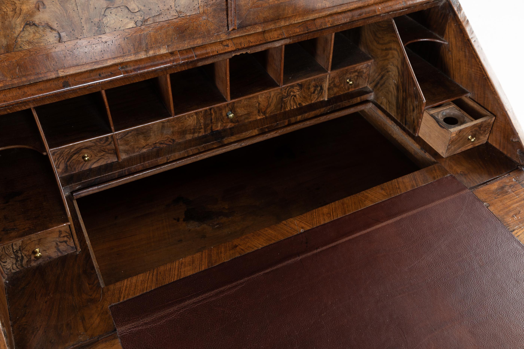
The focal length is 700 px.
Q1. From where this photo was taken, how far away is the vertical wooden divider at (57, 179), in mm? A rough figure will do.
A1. 1150 millimeters

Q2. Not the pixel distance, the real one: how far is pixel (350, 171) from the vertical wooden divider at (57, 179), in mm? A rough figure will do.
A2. 601 millimeters

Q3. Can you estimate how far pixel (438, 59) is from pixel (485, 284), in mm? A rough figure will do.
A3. 516 millimeters

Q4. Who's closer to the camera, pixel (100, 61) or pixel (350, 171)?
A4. pixel (100, 61)

